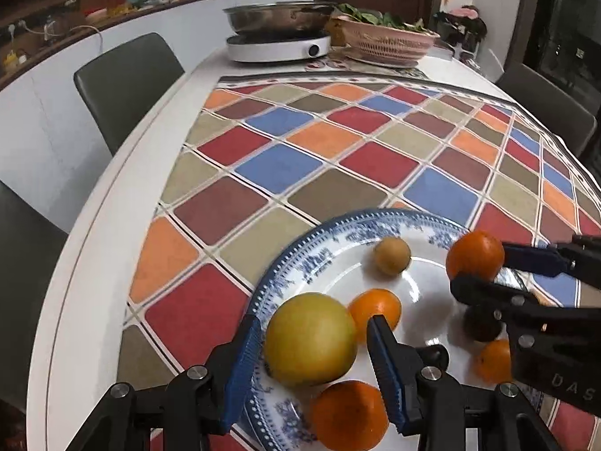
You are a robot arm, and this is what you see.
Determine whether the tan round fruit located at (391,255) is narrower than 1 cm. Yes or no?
no
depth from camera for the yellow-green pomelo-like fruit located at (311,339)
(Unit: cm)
11.9 cm
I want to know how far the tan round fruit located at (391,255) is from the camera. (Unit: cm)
17.9 cm
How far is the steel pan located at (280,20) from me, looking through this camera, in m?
0.410 m
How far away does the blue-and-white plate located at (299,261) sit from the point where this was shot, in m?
0.188 m
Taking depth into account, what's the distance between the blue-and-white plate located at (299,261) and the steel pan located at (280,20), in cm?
53.3 cm
